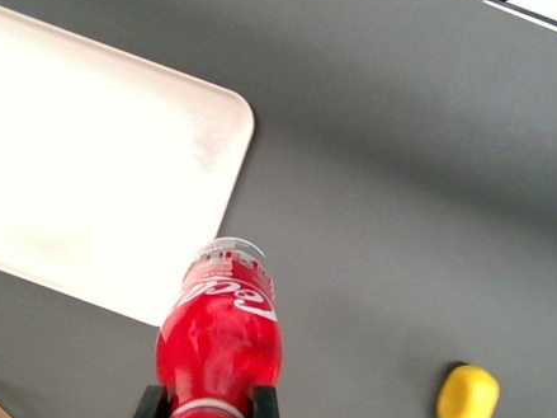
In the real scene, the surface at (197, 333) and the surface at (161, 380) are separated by 0.8in, point to point.
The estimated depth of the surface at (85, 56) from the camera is 20.4in.
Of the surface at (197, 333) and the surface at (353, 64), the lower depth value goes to the surface at (197, 333).
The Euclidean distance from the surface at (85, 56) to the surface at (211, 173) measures 7.2in.
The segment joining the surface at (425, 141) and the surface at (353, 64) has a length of 4.5in.
